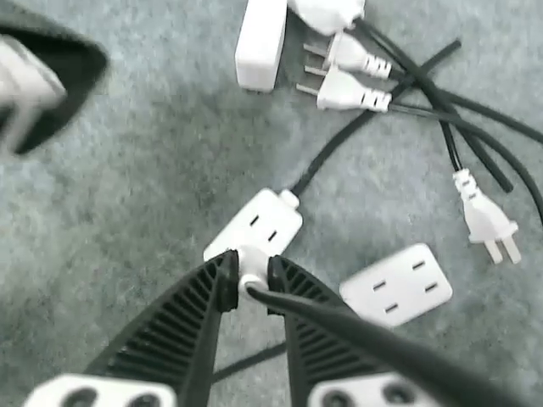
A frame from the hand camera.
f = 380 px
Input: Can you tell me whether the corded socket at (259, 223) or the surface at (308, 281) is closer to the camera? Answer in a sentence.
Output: The closer one is the surface at (308, 281).
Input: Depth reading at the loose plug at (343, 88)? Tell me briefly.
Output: Depth: 21.1 cm.
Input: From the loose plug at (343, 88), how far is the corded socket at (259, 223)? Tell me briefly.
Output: About 8.9 cm apart.
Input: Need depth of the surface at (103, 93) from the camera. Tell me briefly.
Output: Somewhere near 22.2 cm.
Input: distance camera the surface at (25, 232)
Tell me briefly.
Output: Close to 20.9 cm.
